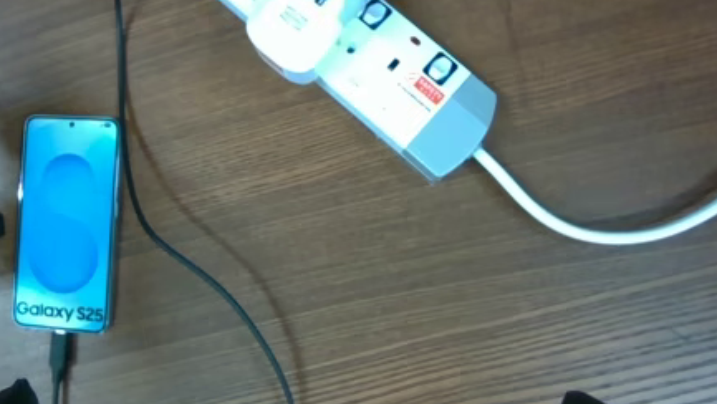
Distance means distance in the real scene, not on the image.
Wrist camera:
Question: Straight-line distance, the spot at x=7, y=38 to the spot at x=93, y=260?
Answer: ~17.3 centimetres.

Question: Could you estimate how far the spot at x=7, y=38 is from the camera?
Answer: ~35.8 centimetres.

Question: So how far is the spot at x=585, y=9 from the spot at x=384, y=211?
Answer: ~18.4 centimetres.

Question: How far away does the spot at x=25, y=240 sit from the point where this was shot?
Answer: ~34.2 centimetres.

Question: What's the 3D distance the spot at x=616, y=45 to the spot at x=25, y=240?
Answer: ~41.3 centimetres.

Question: Report the depth value at the spot at x=384, y=211.
Answer: ~35.7 centimetres.

Question: distance camera the spot at x=93, y=260
Answer: ~34.0 centimetres.

Question: Give me the range from the camera to the spot at x=585, y=9.
Answer: ~36.9 centimetres.

